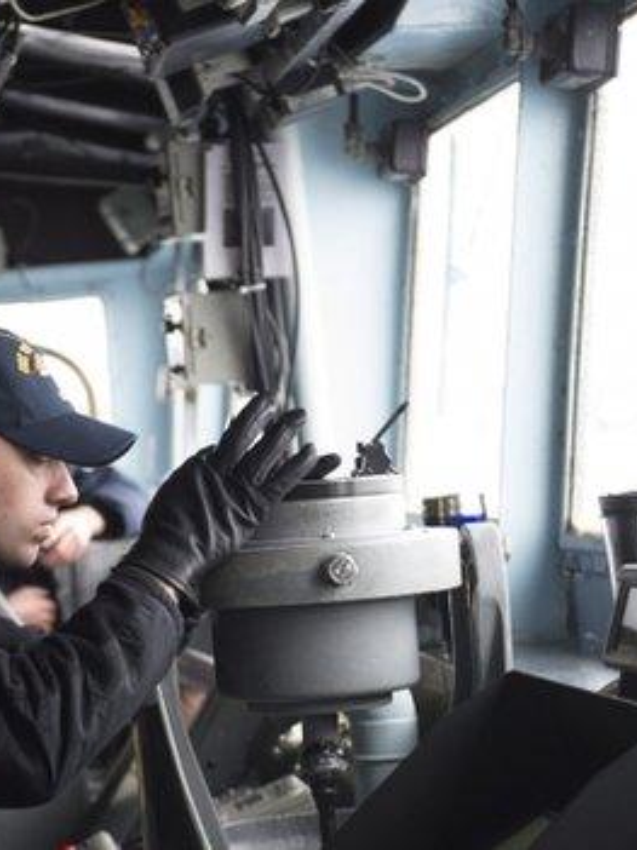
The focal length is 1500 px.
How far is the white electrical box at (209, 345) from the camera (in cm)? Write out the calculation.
Edges: (219, 290), (219, 385)
Physical size: about 26.1 cm
Size in the image = 385 - 290 = 95 px
Distance = focal length * physical size / size in the image = 1500 * 26.1 / 95 = 412.1 cm
